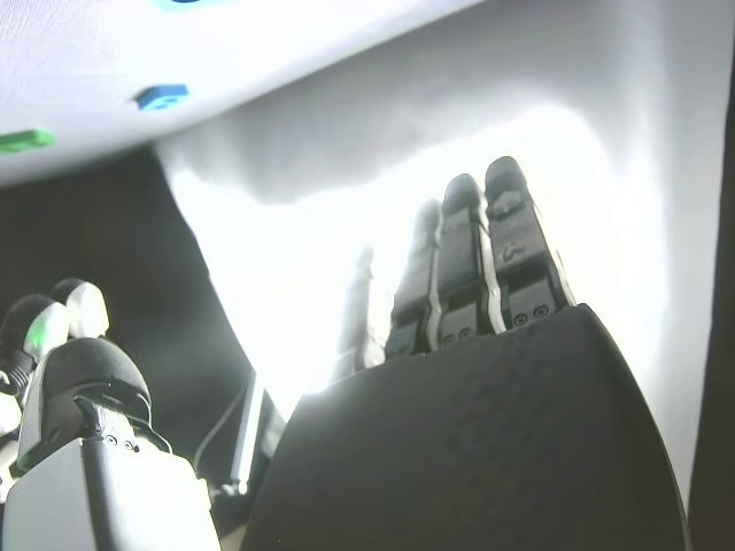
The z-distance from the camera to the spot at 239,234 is 53 cm.
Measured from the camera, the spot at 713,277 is 27 cm away.
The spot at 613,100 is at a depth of 25 cm.
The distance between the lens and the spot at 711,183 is 24 cm.
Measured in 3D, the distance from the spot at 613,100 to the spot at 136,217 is 68 cm.
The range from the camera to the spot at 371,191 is 40 cm.
